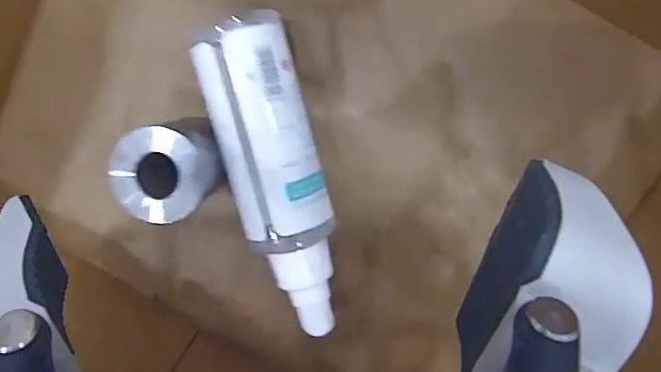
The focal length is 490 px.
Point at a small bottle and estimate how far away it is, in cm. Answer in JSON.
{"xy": [245, 68], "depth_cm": 19.1}
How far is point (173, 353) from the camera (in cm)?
22.9
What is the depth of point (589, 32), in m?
0.202
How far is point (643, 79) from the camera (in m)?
0.201
